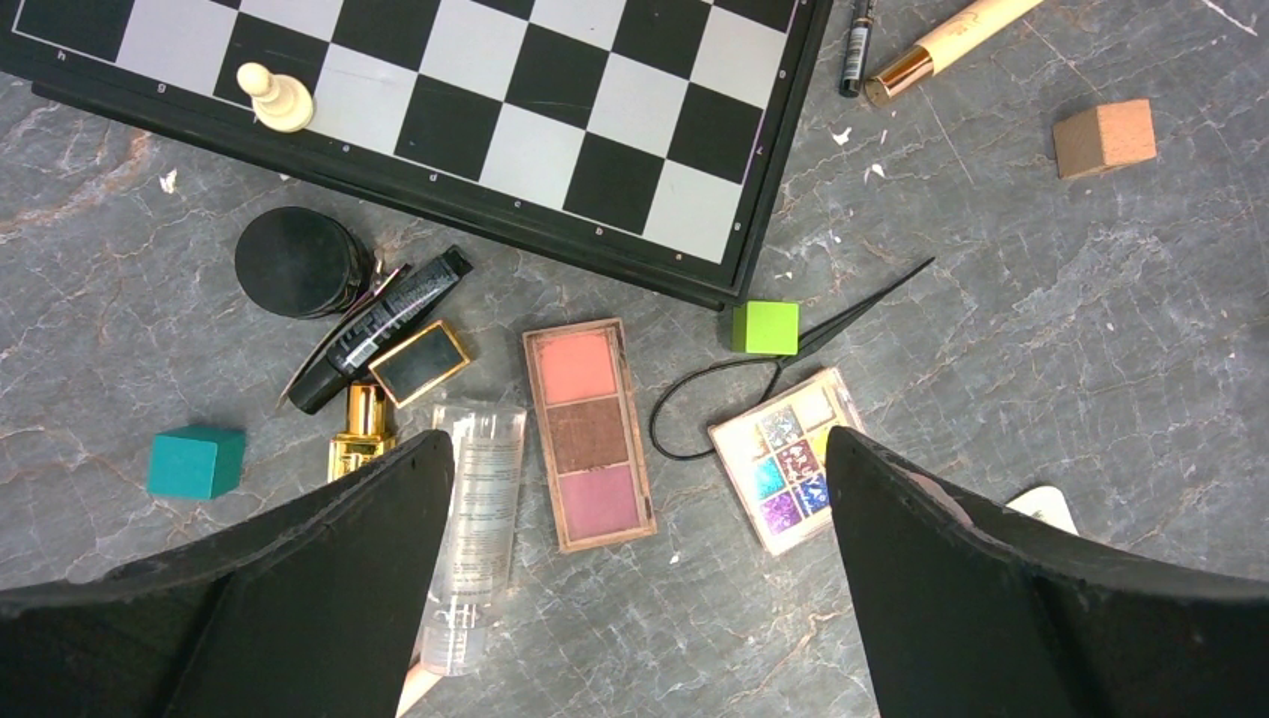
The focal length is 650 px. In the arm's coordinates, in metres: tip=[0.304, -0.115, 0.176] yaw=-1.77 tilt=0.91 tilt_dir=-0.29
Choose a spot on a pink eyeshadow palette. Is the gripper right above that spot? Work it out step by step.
Pink eyeshadow palette: pixel (579, 373)
Spot straight below the gripper: (598, 407)
Offset right in the picture ≈ -0.008 m
Offset up in the picture ≈ 0.017 m
Picture right, in the arm's axes = (cos(yaw), sin(yaw)) = (cos(-1.77), sin(-1.77)) = (-0.198, -0.980)
Picture up, in the arm's axes = (-sin(yaw), cos(yaw)) = (0.980, -0.198)
Move = offset right · picture right + offset up · picture up = -0.008 · (-0.198, -0.980) + 0.017 · (0.980, -0.198) = (0.018, 0.004) m
Target = tip + move = (0.304, -0.115) + (0.018, 0.004) = (0.322, -0.111) m
Length of the move = √(0.018² + 0.004²) = 0.018 m
Lined up (within 0.02 m)? 0.018 < 0.02, so yes
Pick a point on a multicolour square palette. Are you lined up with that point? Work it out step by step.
Multicolour square palette: pixel (772, 442)
Spot straight below the gripper: (598, 407)
Offset right in the picture ≈ 0.086 m
Offset up in the picture ≈ -0.017 m
Picture right, in the arm's axes = (cos(yaw), sin(yaw)) = (cos(-1.77), sin(-1.77)) = (-0.198, -0.980)
Picture up, in the arm's axes = (-sin(yaw), cos(yaw)) = (0.980, -0.198)
Move = offset right · picture right + offset up · picture up = 0.086 · (-0.198, -0.980) + (-0.017) · (0.980, -0.198) = (-0.034, -0.081) m
Target = tip + move = (0.304, -0.115) + (-0.034, -0.081) = (0.270, -0.196) m
Length of the move = √((-0.034)² + (-0.081)²) = 0.088 m
Lined up (within 0.02 m)? 0.088 ≥ 0.02, so no
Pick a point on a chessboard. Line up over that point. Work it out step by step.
Chessboard: pixel (570, 126)
Spot straight below the gripper: (598, 407)
Offset right in the picture ≈ -0.013 m
Offset up in the picture ≈ 0.120 m
Picture right, in the arm's axes = (cos(yaw), sin(yaw)) = (cos(-1.77), sin(-1.77)) = (-0.198, -0.980)
Picture up, in the arm's axes = (-sin(yaw), cos(yaw)) = (0.980, -0.198)
Move = offset right · picture right + offset up · picture up = -0.013 · (-0.198, -0.980) + 0.120 · (0.980, -0.198) = (0.120, -0.011) m
Target = tip + move = (0.304, -0.115) + (0.120, -0.011) = (0.424, -0.126) m
Length of the move = √(0.120² + (-0.011)²) = 0.121 m
Lined up before the move (within 0.02 m)? 0.121 ≥ 0.02, so no
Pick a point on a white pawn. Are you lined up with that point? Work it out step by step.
White pawn: pixel (279, 93)
Spot straight below the gripper: (598, 407)
Offset right in the picture ≈ -0.121 m
Offset up in the picture ≈ 0.120 m
Picture right, in the arm's axes = (cos(yaw), sin(yaw)) = (cos(-1.77), sin(-1.77)) = (-0.198, -0.980)
Picture up, in the arm's axes = (-sin(yaw), cos(yaw)) = (0.980, -0.198)
Move = offset right · picture right + offset up · picture up = -0.121 · (-0.198, -0.980) + 0.120 · (0.980, -0.198) = (0.142, 0.095) m
Target = tip + move = (0.304, -0.115) + (0.142, 0.095) = (0.446, -0.020) m
Length of the move = √(0.142² + 0.095²) = 0.171 m
Lined up (within 0.02 m)? 0.171 ≥ 0.02, so no
